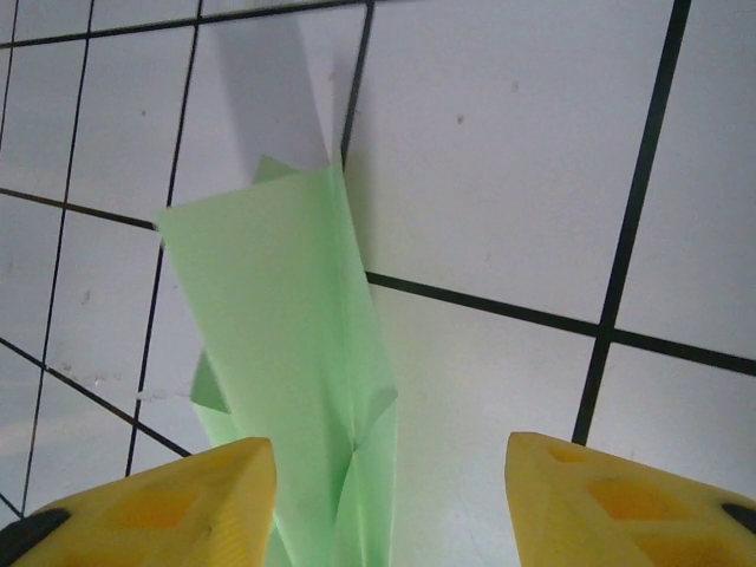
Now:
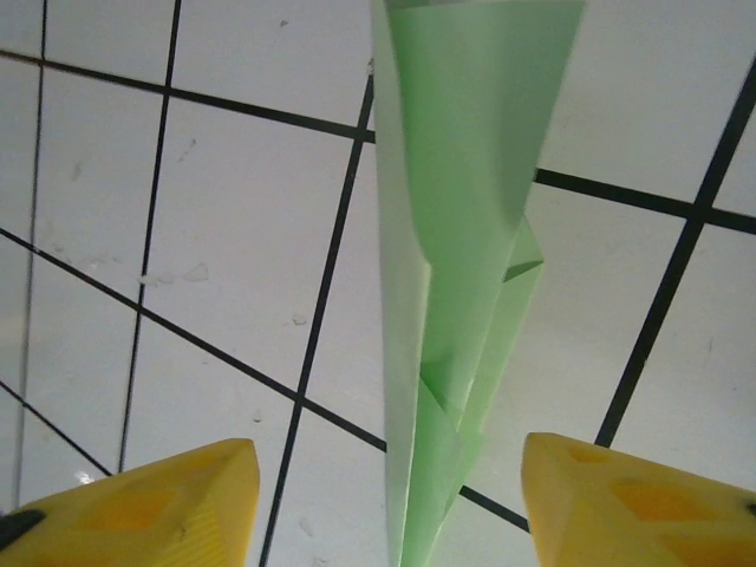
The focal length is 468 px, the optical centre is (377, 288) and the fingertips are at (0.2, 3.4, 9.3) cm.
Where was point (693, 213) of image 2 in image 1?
[600, 332]
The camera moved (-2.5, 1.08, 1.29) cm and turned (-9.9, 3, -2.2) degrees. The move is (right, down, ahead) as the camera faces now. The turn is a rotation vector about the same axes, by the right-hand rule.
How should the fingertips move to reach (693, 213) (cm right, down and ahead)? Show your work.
In image 1: (600, 332)
Lens distortion: small
Corrected for the turn = (600, 332) rotated by (9.9, -3, 2.2) degrees = (570, 259)
Shift in x = 570 - 693 = -123 px
Pixels from centre = 570 - 377 = 193 px
Depth = (focal length * move right - pixels from centre * move ahead) / shift = (468 * (-2.5) - 193 * 1.29) / (-123) = (-1170 - 248.97) / (-123) = -1418.97 / (-123) = 11.5 cm
Right of the camera = (x - centre x) * depth / focal length = (693 - 377) * 11.5 / 468 = 7.8 cm
Down from the camera = (y - centre y) * depth / focal length = (213 - 288) * 11.5 / 468 = -1.8 cm
Offset = (right, down, depth) - fingertips = (7.8, -1.8, 11.5) - (0.2, 3.4, 9.3) = (7.6, -5.2, 2.2) cm
If I closed now, would that point be between the fingertips? no
